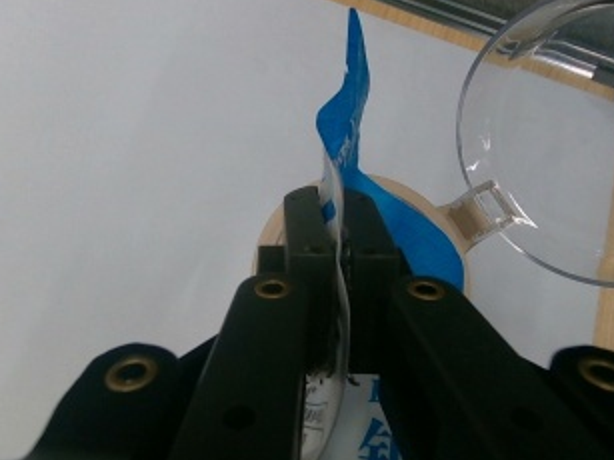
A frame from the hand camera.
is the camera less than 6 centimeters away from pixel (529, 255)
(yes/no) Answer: no
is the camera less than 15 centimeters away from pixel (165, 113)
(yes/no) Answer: no
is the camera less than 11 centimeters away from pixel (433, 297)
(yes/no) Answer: yes
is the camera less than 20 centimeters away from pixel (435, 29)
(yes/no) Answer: no
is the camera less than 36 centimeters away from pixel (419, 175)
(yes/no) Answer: yes
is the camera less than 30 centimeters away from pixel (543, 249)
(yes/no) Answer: yes
